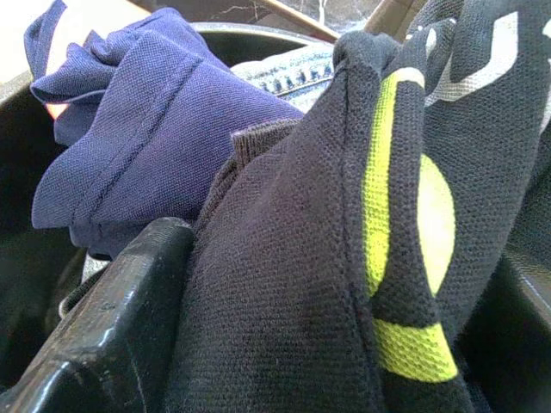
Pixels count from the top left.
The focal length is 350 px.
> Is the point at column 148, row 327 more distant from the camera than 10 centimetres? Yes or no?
No.
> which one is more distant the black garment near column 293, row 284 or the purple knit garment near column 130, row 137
The purple knit garment.
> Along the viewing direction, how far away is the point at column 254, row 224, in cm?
7.2 centimetres.
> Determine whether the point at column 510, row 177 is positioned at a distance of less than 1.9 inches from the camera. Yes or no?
No.
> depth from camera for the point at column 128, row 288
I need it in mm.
63 millimetres.
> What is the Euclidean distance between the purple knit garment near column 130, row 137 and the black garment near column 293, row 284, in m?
0.081 metres.
